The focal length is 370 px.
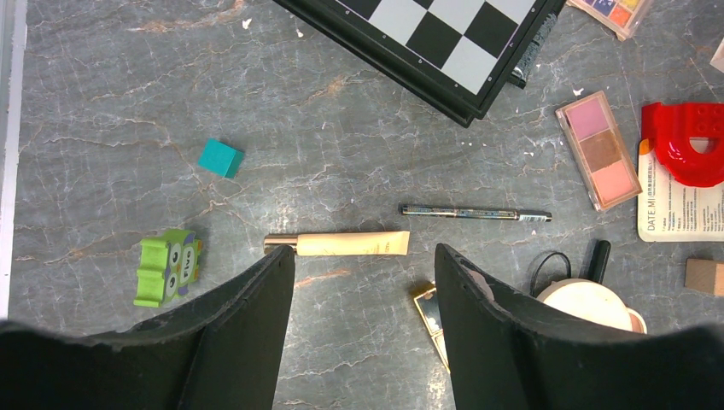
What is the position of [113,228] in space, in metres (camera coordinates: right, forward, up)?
(-0.223, 0.320, -0.020)

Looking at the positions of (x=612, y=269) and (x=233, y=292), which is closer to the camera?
(x=233, y=292)

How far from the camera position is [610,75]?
13.93 inches

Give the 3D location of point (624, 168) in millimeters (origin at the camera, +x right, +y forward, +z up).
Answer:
(244, 347, 36)

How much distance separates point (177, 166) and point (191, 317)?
0.285 m

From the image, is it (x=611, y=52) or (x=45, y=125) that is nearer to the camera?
(x=45, y=125)

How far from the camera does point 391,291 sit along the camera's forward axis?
1.114 feet

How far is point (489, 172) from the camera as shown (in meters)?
0.346

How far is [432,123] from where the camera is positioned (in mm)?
341

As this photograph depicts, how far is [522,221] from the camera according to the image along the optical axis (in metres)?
0.348

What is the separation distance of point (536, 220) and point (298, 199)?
22.4cm

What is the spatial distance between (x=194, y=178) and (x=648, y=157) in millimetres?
426

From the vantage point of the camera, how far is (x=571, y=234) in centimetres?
35.2

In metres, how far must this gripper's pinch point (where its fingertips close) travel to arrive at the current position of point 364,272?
0.193

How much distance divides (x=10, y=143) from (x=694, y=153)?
612 millimetres

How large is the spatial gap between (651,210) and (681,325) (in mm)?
120

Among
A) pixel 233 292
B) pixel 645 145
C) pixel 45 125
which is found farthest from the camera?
pixel 645 145

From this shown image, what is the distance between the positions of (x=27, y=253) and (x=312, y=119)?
271 mm

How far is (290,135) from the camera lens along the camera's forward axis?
1.086 ft

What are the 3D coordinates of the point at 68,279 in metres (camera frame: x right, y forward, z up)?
(-0.260, 0.317, -0.064)

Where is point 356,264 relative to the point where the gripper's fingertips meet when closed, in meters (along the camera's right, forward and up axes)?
(-0.008, 0.188, -0.034)

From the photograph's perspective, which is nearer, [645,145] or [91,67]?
[91,67]

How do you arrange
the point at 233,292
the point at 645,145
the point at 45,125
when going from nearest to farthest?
the point at 233,292
the point at 45,125
the point at 645,145

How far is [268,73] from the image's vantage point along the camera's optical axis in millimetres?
329

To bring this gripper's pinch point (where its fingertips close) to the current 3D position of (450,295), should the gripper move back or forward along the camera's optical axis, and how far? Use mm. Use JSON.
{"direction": "back", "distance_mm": 30}

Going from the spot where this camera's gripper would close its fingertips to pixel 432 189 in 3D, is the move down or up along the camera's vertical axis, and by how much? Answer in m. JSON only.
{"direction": "up", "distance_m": 0.034}

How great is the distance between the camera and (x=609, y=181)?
34.8cm
